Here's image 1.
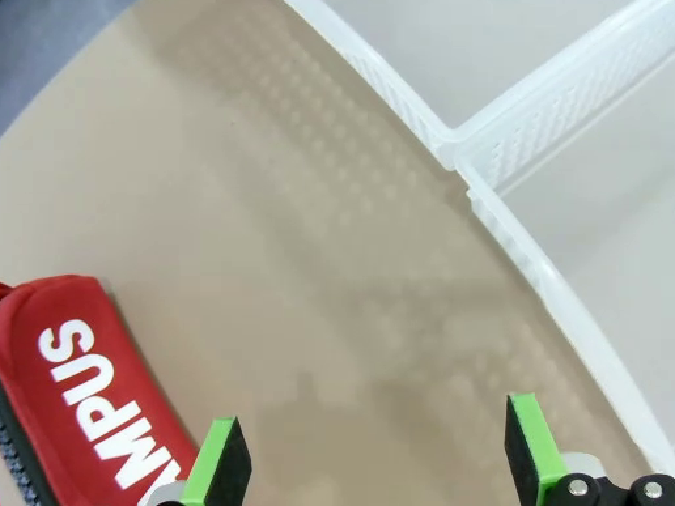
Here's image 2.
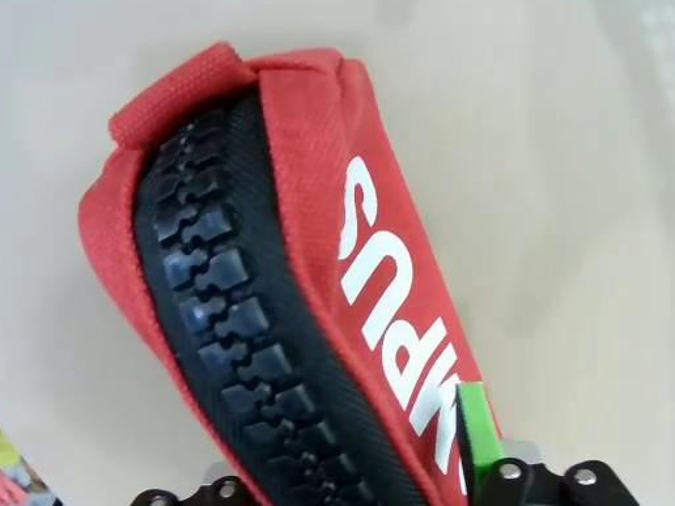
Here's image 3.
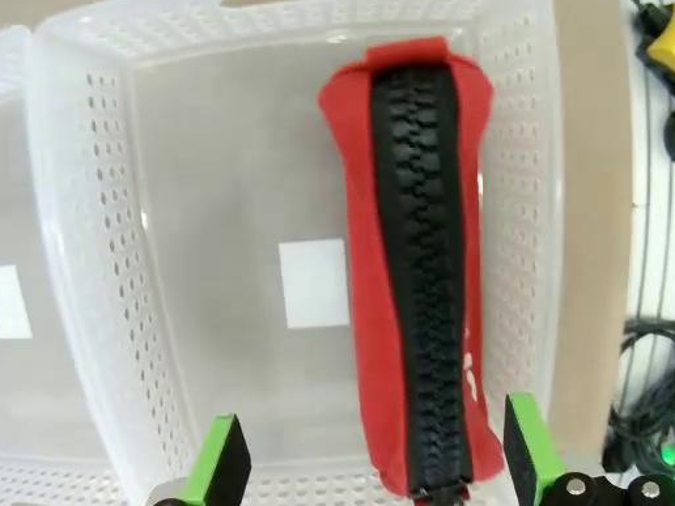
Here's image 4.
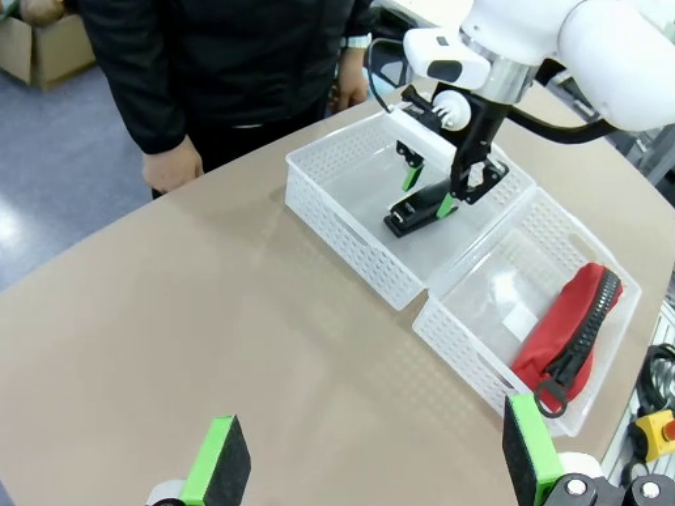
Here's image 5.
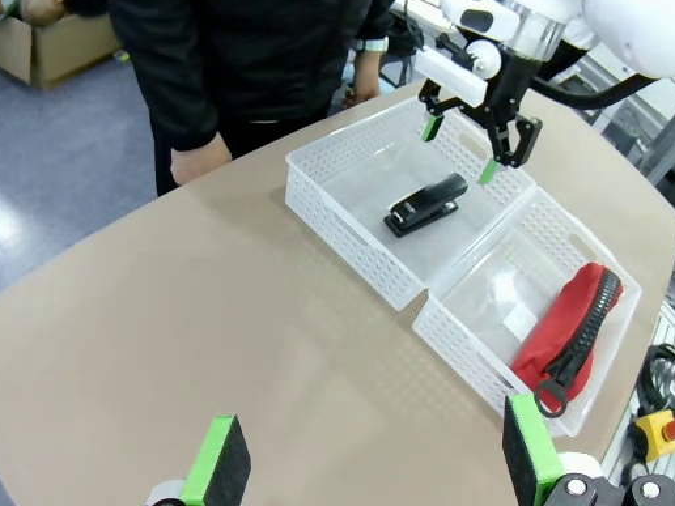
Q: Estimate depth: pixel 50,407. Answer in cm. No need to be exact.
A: 36
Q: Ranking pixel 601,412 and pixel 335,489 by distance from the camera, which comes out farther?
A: pixel 601,412
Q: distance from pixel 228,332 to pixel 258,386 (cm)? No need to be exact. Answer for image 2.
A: 1
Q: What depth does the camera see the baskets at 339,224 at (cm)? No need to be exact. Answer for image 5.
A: 51
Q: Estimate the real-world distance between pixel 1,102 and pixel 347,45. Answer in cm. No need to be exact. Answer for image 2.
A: 13
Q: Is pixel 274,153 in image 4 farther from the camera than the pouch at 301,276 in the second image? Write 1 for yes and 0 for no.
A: 1
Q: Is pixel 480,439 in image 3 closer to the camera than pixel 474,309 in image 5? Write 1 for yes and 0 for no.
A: 1
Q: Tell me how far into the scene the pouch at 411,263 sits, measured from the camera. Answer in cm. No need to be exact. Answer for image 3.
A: 15
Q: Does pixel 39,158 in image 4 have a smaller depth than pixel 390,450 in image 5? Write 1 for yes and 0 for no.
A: 0
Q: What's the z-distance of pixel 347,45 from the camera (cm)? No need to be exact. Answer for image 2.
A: 15
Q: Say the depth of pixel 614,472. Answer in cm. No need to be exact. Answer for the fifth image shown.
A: 63
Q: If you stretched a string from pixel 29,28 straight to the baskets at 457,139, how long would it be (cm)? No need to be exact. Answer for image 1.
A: 237
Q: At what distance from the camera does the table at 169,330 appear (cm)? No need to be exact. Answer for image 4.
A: 44
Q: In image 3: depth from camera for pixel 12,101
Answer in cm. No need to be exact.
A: 23
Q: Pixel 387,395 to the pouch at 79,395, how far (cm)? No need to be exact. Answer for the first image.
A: 17
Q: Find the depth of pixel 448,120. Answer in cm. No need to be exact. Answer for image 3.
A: 15
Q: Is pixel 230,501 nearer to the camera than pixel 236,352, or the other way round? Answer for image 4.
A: pixel 230,501
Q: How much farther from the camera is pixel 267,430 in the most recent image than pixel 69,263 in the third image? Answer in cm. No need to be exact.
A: 23
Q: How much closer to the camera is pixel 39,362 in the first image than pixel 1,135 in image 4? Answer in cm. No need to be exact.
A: 143
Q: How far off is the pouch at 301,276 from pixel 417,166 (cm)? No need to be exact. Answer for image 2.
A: 11
